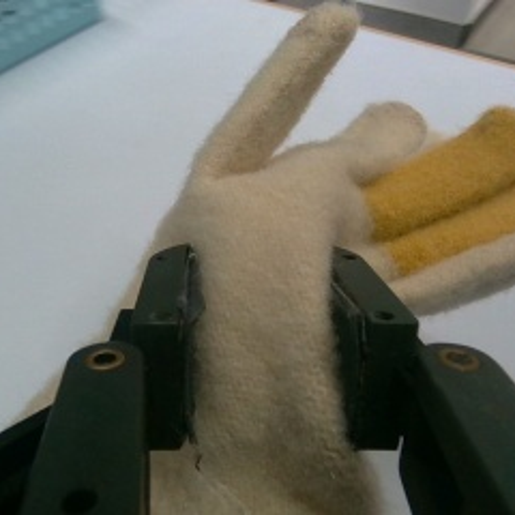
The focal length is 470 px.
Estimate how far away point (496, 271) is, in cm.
10.6
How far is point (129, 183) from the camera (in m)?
0.295
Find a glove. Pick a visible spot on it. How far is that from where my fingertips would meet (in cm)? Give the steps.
Where the fingertips would meet: pixel (248, 284), depth ≈ 11.2 cm
Glove: pixel (481, 215), depth ≈ 11.2 cm
Forward = object depth - fingertip depth = 11.2 - 11.2 = 0.0 cm
Right of the fingertips ≈ 5.7 cm
Down from the fingertips ≈ -1.7 cm
Straight-line distance = √(forward² + right² + down²) = √(0.0² + 5.7² + (-1.7)²) = 5.9 cm
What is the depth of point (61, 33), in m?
0.413
